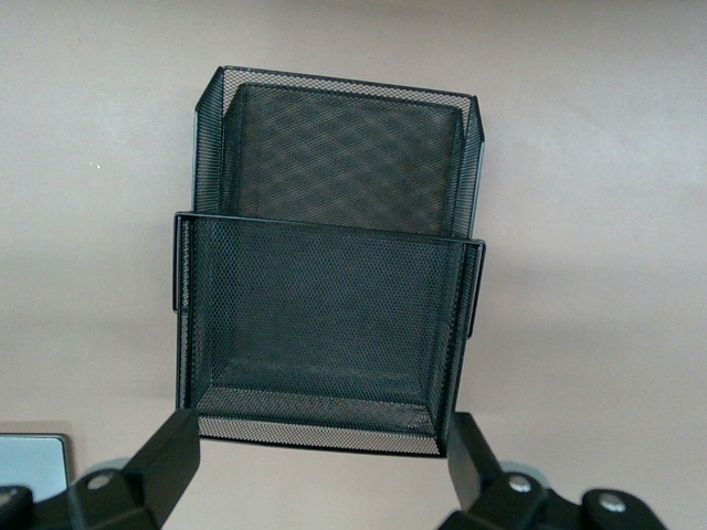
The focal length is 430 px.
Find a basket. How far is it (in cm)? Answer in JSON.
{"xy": [325, 331], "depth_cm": 50.9}
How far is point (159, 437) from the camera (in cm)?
12.7
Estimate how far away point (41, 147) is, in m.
0.48
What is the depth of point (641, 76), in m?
0.47
